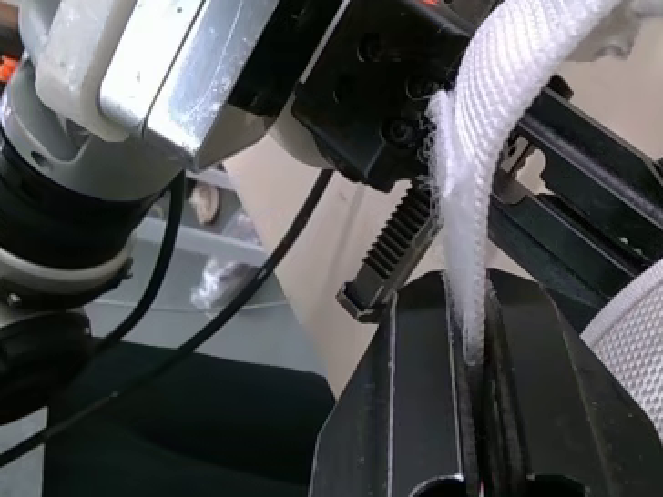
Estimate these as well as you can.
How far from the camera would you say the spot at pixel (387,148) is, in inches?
5.1 inches
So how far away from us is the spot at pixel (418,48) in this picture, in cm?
11.9 centimeters
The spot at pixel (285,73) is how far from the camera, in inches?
4.5 inches
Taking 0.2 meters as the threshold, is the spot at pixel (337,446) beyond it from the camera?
No
